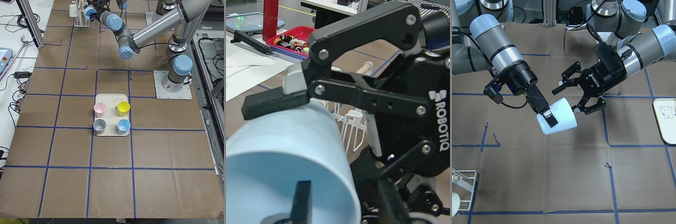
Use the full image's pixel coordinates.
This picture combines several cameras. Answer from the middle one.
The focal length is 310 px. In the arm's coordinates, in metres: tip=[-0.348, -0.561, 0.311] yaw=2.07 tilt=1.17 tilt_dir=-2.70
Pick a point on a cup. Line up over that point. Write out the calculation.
Cup: pixel (268, 183)
Spot straight below the gripper: (349, 198)
Offset right in the picture ≈ -0.045 m
Offset up in the picture ≈ 0.018 m
Picture right, in the arm's axes = (cos(yaw), sin(yaw)) = (cos(2.07), sin(2.07)) = (-0.479, 0.878)
Picture up, in the arm's axes = (-sin(yaw), cos(yaw)) = (-0.878, -0.479)
Move = offset right × picture right + offset up × picture up = -0.045 × (-0.479, 0.878) + 0.018 × (-0.878, -0.479) = (0.006, -0.048) m
Goal = tip + move = (-0.348, -0.561) + (0.006, -0.048) = (-0.342, -0.609) m
Length of the move = √(0.006² + (-0.048)²) = 0.048 m
Lined up before moving (within 0.02 m)? 0.048 ≥ 0.02, so no
